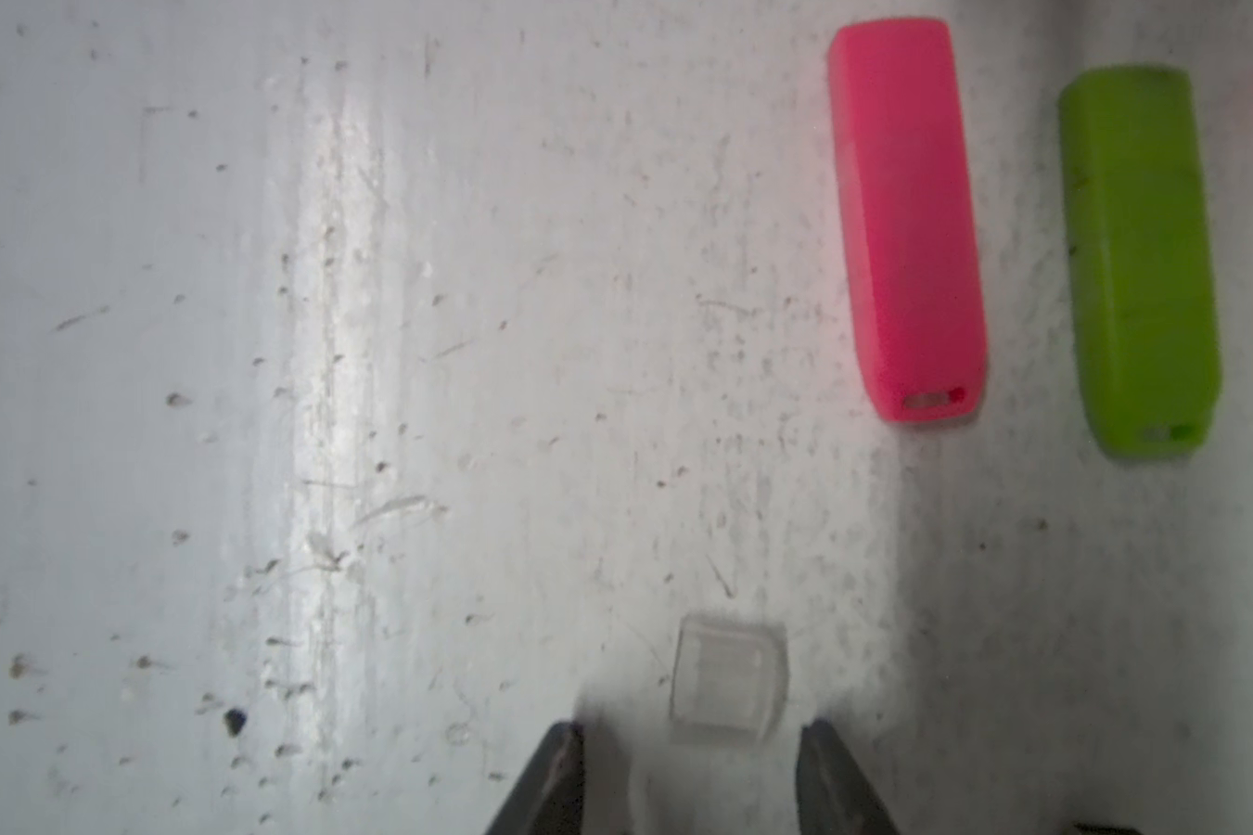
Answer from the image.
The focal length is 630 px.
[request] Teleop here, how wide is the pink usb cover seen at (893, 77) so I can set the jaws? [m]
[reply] 0.020 metres
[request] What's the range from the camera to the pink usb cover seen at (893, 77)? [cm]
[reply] 9.6 centimetres
